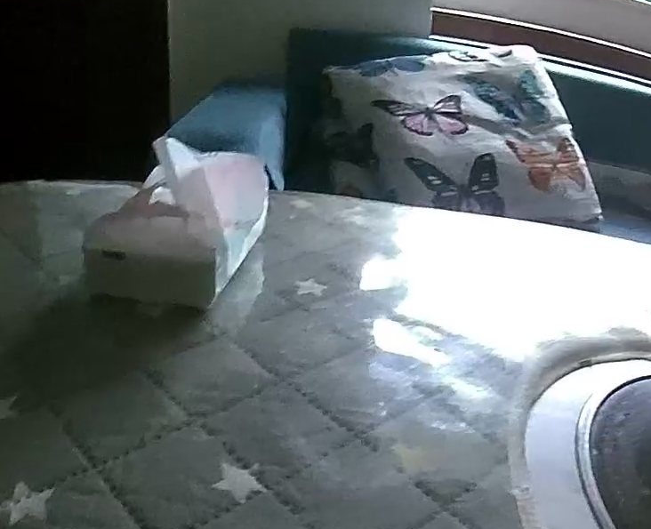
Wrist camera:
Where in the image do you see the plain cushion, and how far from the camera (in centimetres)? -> There isn't a plain cushion in this view.
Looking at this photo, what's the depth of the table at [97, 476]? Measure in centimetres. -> Close to 26.1cm.
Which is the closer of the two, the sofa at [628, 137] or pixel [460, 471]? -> It looks like pixel [460, 471] is nearer.
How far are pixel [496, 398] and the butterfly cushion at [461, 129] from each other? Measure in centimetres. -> About 129.4cm, straight-line.
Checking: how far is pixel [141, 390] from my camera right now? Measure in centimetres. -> Maybe 32.0cm.
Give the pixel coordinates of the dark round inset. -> [640, 476]
